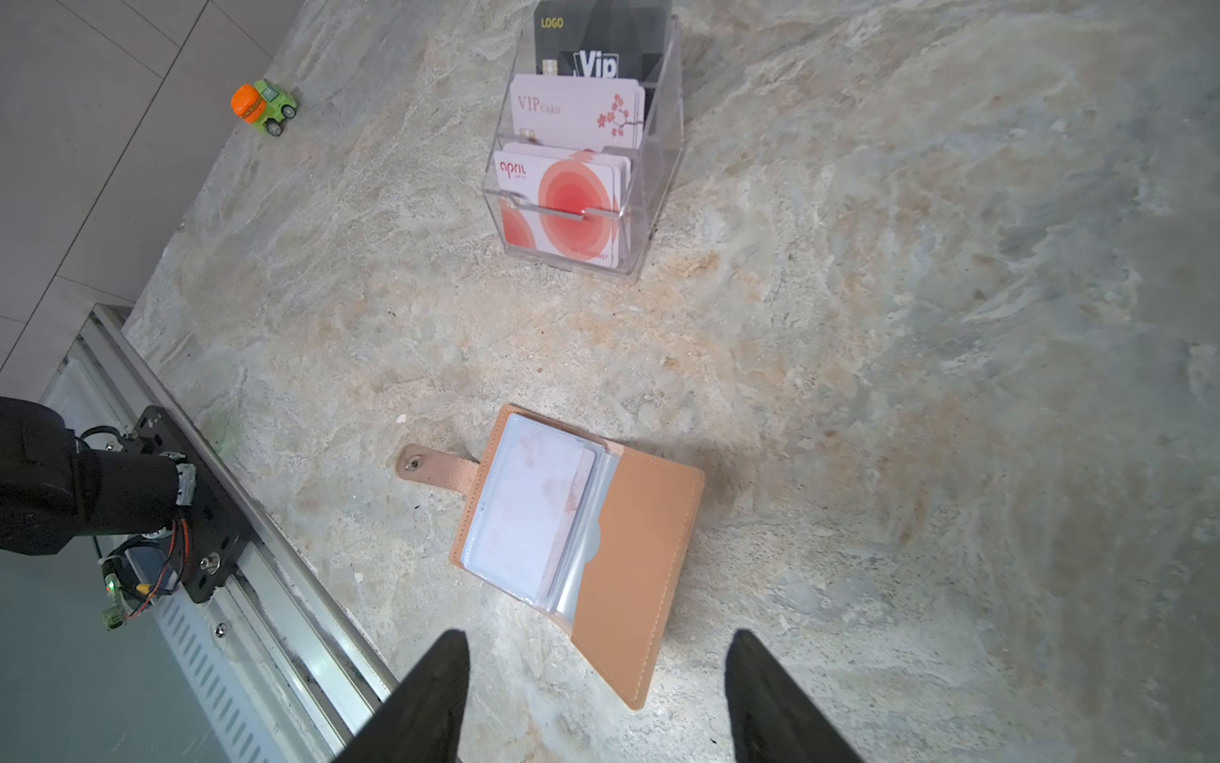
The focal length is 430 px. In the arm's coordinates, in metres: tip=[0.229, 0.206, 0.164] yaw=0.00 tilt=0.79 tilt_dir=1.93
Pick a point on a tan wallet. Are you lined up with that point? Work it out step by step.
Tan wallet: at (645, 520)
Going straight down, the gripper lands at: (675, 588)
Offset right in the image ≈ -0.015 m
Offset up in the image ≈ 0.029 m
Image right, in the arm's axes = (cos(yaw), sin(yaw)) = (cos(0.00), sin(0.00)) = (1.000, 0.000)
Image up, in the arm's axes = (-sin(yaw), cos(yaw)) = (0.000, 1.000)
Move = offset right × image right + offset up × image up = -0.015 × (1.000, 0.000) + 0.029 × (0.000, 1.000) = (-0.015, 0.029) m
Goal = tip + move = (0.229, 0.206) + (-0.015, 0.029) = (0.214, 0.235) m
Distance to move = √((-0.015)² + 0.029²) = 0.033 m
Lined up (within 0.02 m)? 0.033 ≥ 0.02, so no
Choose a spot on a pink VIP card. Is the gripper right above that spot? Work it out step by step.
Pink VIP card: at (569, 112)
Going straight down, the gripper lands at: (675, 588)
Offset right in the image ≈ -0.048 m
Offset up in the image ≈ 0.248 m
Image right, in the arm's axes = (cos(yaw), sin(yaw)) = (cos(0.00), sin(0.00)) = (1.000, 0.000)
Image up, in the arm's axes = (-sin(yaw), cos(yaw)) = (0.000, 1.000)
Move = offset right × image right + offset up × image up = -0.048 × (1.000, 0.000) + 0.248 × (0.000, 1.000) = (-0.048, 0.248) m
Goal = tip + move = (0.229, 0.206) + (-0.048, 0.248) = (0.181, 0.454) m
Distance to move = √((-0.048)² + 0.248²) = 0.253 m
Lined up (within 0.02 m)? 0.253 ≥ 0.02, so no
